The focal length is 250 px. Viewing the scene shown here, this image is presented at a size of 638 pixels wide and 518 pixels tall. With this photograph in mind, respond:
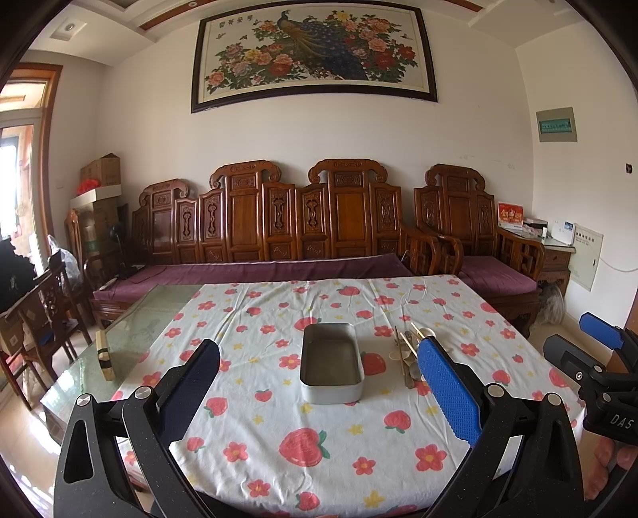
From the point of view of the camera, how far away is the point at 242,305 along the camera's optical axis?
2.618 ft

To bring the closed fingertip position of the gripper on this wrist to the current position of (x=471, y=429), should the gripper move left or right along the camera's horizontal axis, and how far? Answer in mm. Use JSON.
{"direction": "right", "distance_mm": 51}

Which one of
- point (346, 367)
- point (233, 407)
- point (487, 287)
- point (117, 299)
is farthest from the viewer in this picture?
point (117, 299)

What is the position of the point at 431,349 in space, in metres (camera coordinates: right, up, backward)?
(0.051, -0.035, -0.098)

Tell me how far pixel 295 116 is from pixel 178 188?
996 mm

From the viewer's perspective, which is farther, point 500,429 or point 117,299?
point 117,299

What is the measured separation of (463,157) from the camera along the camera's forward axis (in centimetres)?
145.1

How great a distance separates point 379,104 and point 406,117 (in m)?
0.21

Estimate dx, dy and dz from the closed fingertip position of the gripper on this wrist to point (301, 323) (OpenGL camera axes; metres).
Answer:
(-0.050, -0.115, -0.565)

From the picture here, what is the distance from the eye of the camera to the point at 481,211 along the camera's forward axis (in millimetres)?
1497

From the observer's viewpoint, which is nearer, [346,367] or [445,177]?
[346,367]

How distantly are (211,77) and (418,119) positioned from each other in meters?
1.55

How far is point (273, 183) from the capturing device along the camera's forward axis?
153.5 cm

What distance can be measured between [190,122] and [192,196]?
0.59 m

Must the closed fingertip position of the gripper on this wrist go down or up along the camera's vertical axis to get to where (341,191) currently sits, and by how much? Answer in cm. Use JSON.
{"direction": "up", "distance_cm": 55.6}

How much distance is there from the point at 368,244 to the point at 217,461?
146.0cm

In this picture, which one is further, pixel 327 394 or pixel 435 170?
pixel 435 170

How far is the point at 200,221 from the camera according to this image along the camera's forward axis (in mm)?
1586

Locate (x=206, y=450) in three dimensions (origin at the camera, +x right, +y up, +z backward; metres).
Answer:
(-0.191, -0.308, -0.304)

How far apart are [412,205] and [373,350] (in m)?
1.32

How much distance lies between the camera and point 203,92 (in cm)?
131.2

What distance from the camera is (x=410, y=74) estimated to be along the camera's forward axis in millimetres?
1244

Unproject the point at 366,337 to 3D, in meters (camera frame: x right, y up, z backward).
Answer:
(0.126, -0.173, -0.619)

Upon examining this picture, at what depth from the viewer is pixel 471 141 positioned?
4.590 feet

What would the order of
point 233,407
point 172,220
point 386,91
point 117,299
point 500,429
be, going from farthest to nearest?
1. point 172,220
2. point 386,91
3. point 117,299
4. point 233,407
5. point 500,429

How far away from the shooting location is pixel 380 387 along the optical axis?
452 millimetres

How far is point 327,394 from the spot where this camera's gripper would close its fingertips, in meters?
0.34
